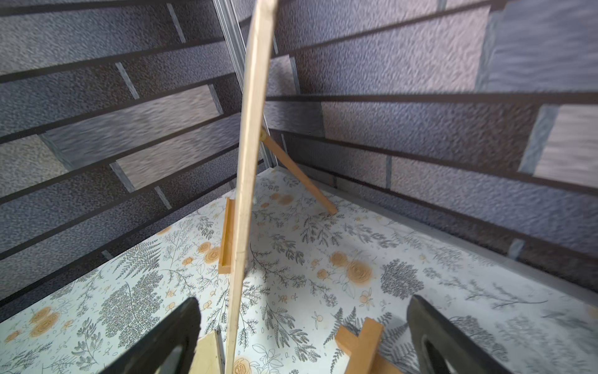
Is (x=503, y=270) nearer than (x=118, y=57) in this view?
Yes

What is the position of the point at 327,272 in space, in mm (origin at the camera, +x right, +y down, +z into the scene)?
(43, 128, 344)

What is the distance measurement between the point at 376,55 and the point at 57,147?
0.646 metres

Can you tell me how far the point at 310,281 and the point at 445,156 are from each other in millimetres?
285

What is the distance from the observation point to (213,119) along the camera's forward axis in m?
0.612

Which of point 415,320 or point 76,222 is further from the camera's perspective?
point 76,222

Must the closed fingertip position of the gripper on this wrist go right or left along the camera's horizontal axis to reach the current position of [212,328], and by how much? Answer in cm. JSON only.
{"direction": "left", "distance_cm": 13.3}

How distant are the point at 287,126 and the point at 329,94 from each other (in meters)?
0.191

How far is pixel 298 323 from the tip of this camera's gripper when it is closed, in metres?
0.230

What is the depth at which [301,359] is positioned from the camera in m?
0.256

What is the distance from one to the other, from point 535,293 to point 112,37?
32.45 inches

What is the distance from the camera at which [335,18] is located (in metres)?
0.367

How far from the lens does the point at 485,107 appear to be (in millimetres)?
275

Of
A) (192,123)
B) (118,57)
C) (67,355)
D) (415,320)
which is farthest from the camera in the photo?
(192,123)

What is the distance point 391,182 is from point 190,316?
1.359 ft

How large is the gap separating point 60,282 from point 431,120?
0.849 m

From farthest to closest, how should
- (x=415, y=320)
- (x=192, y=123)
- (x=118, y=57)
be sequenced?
1. (x=192, y=123)
2. (x=118, y=57)
3. (x=415, y=320)

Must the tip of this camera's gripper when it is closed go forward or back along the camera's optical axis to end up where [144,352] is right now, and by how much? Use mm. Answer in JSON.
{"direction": "back", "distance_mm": 29}

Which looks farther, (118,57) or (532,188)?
(118,57)

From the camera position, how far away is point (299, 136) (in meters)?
0.588

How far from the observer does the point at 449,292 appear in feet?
0.922

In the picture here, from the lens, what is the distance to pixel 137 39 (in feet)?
1.522

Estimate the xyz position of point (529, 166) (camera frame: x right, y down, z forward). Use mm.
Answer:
(292, -27, 268)

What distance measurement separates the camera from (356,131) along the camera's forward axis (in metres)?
0.439

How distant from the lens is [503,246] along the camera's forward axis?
32.4 cm

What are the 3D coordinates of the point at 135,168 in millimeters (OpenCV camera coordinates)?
(-419, -48, 524)

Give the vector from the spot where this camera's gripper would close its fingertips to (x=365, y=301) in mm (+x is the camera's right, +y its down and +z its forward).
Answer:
(90, 97, 200)
